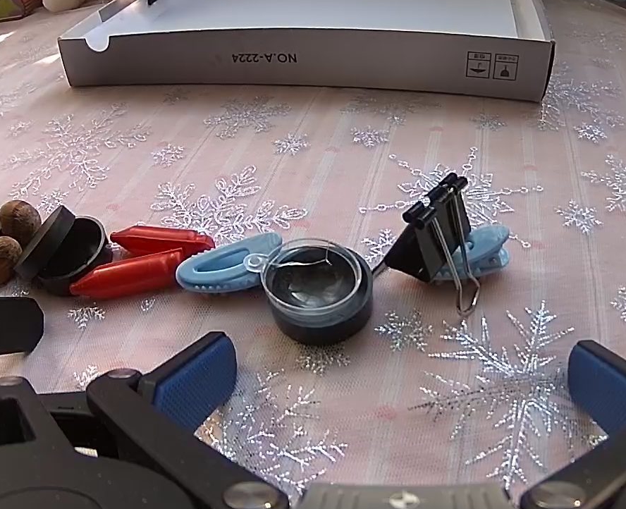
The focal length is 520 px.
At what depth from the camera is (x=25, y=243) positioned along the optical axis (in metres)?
0.209

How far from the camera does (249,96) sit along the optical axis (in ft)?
0.910

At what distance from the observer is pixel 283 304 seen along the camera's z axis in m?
0.153

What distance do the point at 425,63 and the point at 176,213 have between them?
0.472 feet

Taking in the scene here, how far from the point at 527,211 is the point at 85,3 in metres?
0.498

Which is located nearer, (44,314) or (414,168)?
(44,314)

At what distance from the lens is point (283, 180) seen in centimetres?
22.2

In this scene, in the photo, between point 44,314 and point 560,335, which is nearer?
point 560,335

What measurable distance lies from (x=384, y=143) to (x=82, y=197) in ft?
0.473

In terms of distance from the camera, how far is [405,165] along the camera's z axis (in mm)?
222

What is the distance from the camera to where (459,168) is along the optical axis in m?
0.218

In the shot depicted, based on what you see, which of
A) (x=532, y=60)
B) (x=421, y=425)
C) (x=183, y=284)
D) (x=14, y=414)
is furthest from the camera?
(x=532, y=60)

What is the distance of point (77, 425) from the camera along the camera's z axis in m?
0.084

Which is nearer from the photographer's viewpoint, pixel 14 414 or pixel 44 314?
pixel 14 414

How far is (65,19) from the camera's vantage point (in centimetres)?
43.5

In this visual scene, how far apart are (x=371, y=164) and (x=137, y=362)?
0.414 feet

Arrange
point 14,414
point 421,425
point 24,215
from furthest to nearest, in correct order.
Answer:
1. point 24,215
2. point 421,425
3. point 14,414

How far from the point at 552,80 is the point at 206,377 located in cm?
25.6

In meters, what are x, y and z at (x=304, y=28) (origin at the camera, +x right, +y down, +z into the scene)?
(-0.007, -0.115, 0.254)

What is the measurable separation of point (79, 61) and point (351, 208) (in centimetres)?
21.9

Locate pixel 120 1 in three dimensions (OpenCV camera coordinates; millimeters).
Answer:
(-156, -188, 353)

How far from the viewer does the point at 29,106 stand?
309 mm

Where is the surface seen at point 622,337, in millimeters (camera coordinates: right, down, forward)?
(100, 29, 150)
